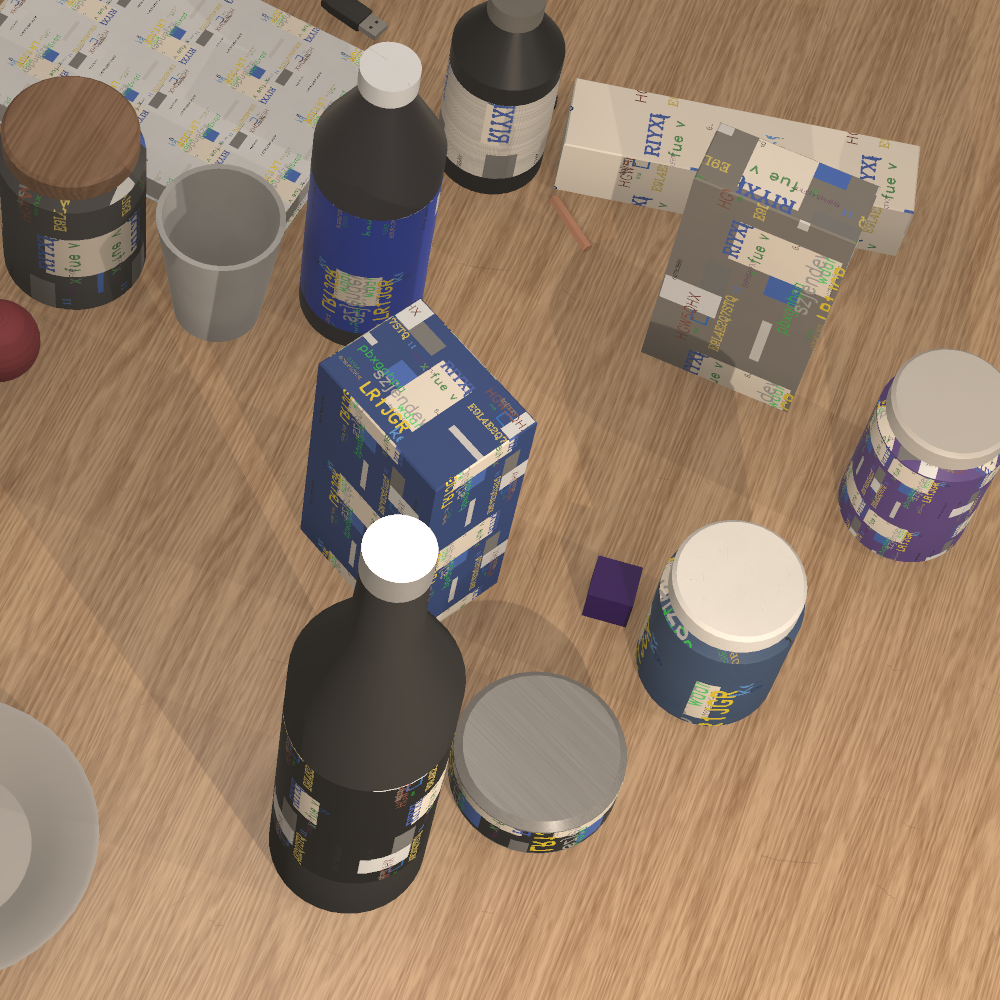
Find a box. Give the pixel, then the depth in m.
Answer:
(416, 452), 1.224 m

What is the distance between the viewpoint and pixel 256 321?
144.0 cm

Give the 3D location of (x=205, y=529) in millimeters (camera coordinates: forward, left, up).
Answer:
(1376, 151, -15)

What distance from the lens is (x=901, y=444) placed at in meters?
1.333

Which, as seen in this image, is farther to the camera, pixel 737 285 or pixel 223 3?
pixel 223 3

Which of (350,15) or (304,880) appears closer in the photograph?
(304,880)

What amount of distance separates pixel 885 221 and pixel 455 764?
1.350 feet

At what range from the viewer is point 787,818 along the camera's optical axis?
133.6 centimetres

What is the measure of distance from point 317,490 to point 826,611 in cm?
27.4

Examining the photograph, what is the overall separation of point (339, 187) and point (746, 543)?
0.265m

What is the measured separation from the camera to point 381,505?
127.6 centimetres

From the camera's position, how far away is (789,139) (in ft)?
4.884

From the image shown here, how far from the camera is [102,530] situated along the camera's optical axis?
136.9 centimetres

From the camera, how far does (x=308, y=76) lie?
4.919 ft

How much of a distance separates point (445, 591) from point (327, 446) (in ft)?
0.328

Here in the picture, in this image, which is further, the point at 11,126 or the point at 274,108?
the point at 274,108

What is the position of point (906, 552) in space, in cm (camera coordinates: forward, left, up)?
(139.9, -21.1, -2.7)

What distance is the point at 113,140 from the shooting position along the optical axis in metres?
1.347
